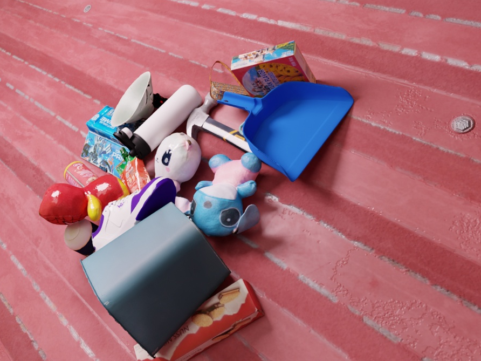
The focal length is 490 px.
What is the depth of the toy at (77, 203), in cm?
119.2
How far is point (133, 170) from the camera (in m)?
1.214
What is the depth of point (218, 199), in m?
1.007
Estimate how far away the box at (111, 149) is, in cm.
134.5
